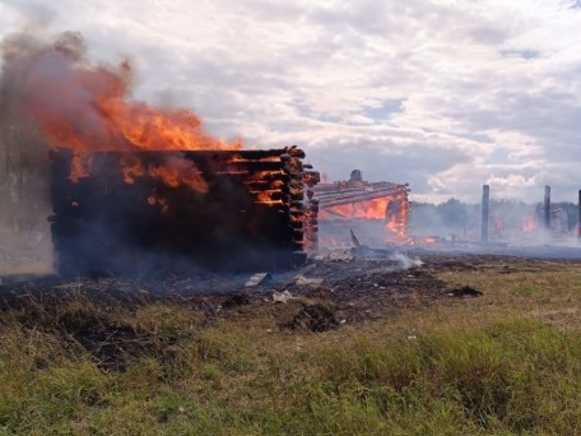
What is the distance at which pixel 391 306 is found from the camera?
10.7 metres

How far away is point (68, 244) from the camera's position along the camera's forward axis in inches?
656

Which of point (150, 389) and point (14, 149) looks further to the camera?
point (14, 149)

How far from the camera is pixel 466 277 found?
15.0m

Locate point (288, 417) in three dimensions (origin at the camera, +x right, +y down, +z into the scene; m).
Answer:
(-0.01, 1.73, 4.84)

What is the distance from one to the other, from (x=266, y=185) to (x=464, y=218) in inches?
1671

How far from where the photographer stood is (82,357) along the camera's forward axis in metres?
6.74

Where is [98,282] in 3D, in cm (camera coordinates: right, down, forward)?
(-470, 159, 1421)

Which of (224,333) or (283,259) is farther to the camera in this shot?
(283,259)

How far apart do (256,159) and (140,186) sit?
340 cm

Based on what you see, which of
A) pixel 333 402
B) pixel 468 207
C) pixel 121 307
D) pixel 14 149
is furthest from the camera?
pixel 468 207

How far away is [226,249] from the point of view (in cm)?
1611

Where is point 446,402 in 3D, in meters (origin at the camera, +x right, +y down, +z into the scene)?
(1.38, 1.63, 4.83)

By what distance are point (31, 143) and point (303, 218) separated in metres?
15.6

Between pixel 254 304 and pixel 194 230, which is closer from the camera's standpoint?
pixel 254 304

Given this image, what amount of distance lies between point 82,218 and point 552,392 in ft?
47.7

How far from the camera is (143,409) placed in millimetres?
5383

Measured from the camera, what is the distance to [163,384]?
6.11 metres

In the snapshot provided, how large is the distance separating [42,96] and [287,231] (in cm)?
817

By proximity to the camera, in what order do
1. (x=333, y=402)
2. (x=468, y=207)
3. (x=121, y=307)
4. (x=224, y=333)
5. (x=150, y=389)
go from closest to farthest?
1. (x=333, y=402)
2. (x=150, y=389)
3. (x=224, y=333)
4. (x=121, y=307)
5. (x=468, y=207)

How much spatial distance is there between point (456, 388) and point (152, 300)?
7525mm

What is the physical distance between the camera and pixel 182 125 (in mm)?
17044

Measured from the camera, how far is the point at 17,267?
1929 cm
